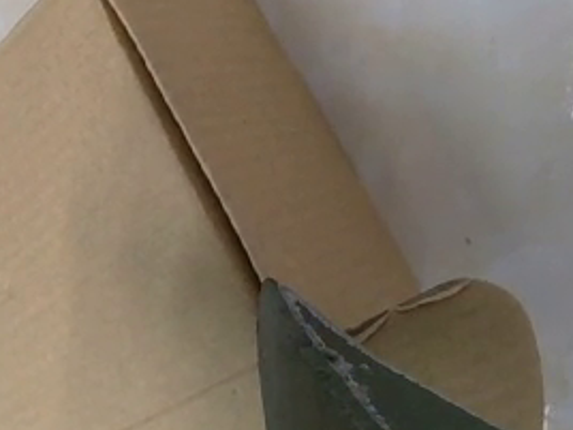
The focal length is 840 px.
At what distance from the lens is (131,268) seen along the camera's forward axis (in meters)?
0.168

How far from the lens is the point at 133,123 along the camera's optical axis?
162 millimetres

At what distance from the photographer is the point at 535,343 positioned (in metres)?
0.181

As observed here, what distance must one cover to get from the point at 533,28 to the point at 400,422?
110mm

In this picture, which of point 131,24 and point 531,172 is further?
point 531,172

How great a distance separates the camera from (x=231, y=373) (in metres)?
0.160

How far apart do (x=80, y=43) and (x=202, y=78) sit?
26mm

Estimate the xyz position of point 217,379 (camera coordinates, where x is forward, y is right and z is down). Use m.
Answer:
(0.162, -0.014, 0.032)

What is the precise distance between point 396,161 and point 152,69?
0.065 m

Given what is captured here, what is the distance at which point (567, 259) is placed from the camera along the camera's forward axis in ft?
0.598

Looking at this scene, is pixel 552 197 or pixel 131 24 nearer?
pixel 131 24

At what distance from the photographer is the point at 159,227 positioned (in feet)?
0.535

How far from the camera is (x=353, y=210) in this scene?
192 millimetres

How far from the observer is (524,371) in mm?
177

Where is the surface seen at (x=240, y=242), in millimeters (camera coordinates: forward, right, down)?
(158, -9, 5)

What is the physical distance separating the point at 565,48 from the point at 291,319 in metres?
0.087

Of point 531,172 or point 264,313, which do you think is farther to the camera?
point 531,172

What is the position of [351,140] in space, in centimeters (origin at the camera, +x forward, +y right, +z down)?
(20.1, 1.5, -1.8)

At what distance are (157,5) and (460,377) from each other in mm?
95

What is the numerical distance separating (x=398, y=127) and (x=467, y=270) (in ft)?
0.115

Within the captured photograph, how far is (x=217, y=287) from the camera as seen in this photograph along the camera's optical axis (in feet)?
0.521
